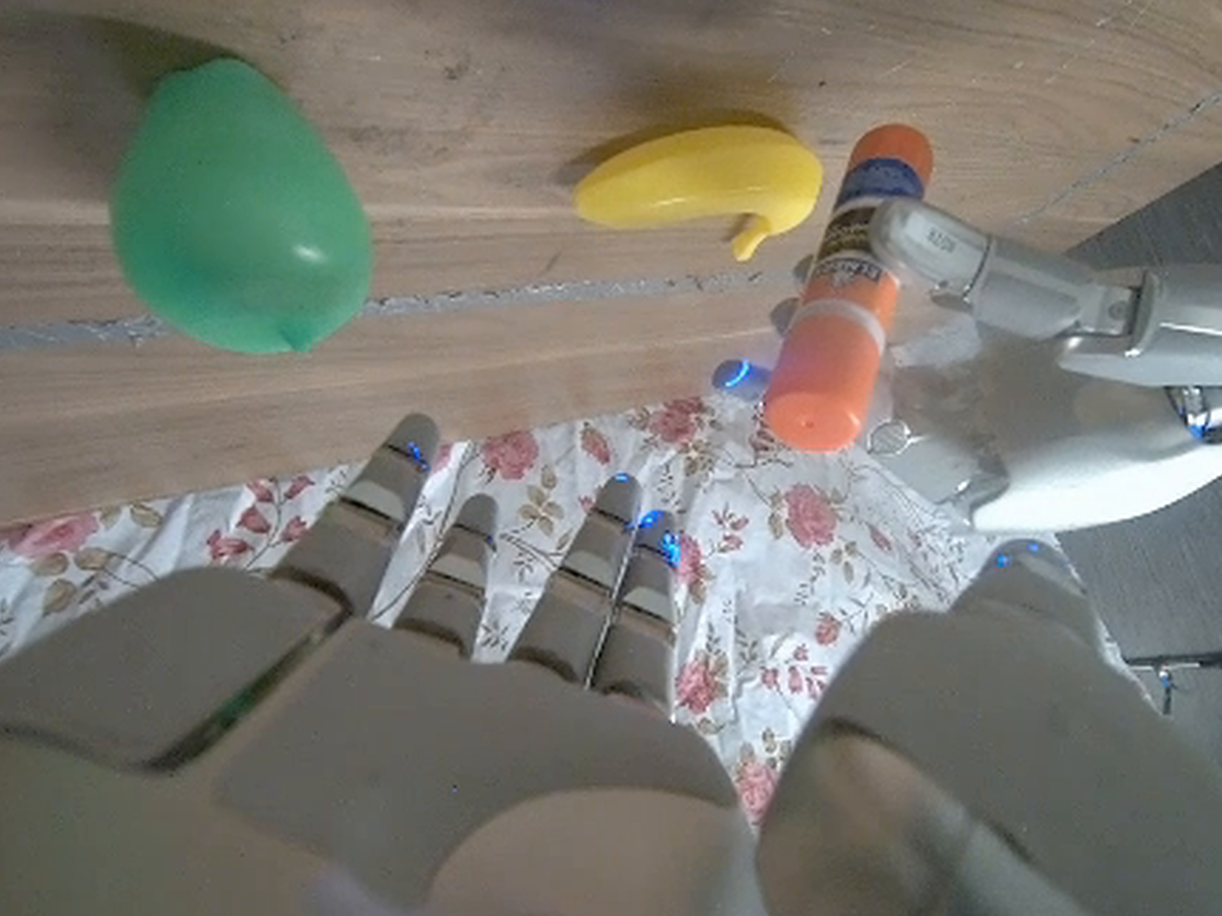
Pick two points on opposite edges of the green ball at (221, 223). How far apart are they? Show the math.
Real size ≈ 6.5 cm
Edge pixels: (130, 284), (326, 154)
Apparent size = √((326 − 130)² + (284 − 154)²) = 235 px
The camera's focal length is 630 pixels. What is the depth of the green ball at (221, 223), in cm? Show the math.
Depth = focal length × real size / apparent size = 630 × 6.5 / 235 = 17.4 cm
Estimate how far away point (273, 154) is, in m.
0.180
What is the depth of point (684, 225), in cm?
37.9
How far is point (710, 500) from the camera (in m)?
0.729
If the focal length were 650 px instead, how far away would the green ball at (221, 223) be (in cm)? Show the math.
Depth = focal length × real size / apparent size = 650 × 6.5 / 235 = 18.0 cm
